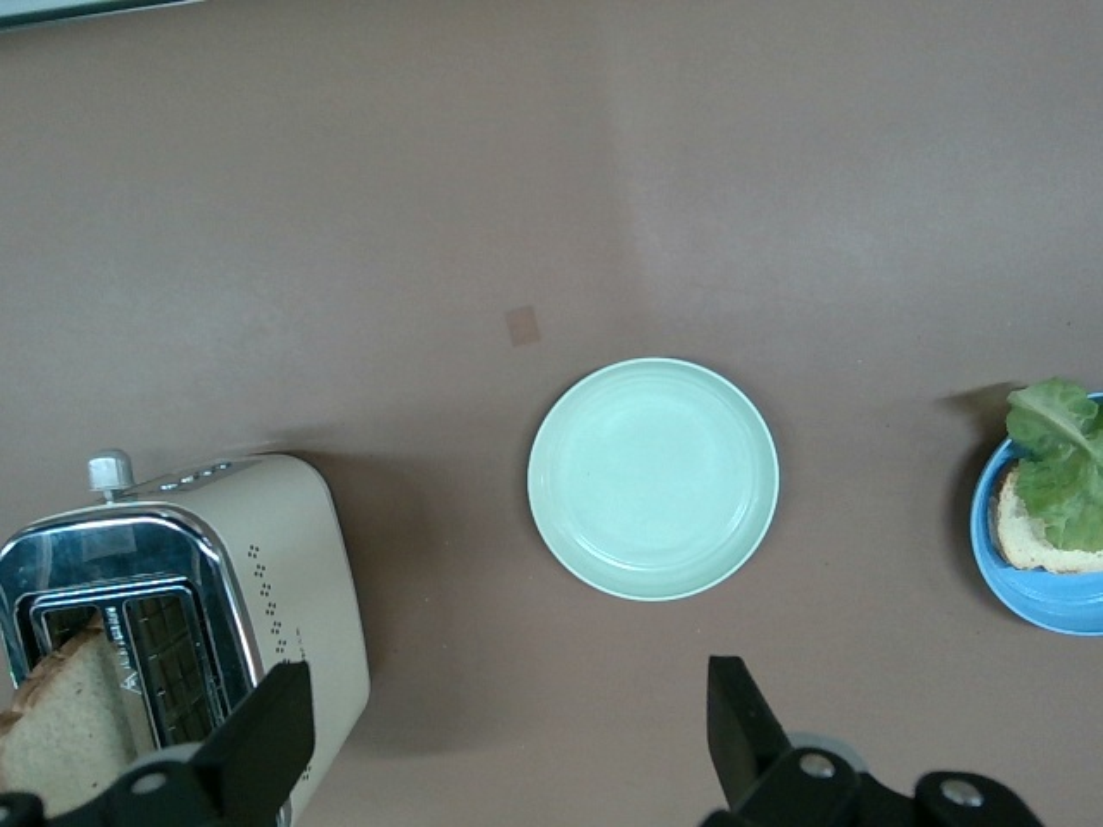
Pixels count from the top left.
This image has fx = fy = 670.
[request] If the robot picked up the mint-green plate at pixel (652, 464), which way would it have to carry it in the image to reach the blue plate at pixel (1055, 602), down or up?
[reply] Down
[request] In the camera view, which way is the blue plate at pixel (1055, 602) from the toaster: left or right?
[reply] Right
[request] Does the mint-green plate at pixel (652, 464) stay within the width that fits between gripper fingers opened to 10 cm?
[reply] No
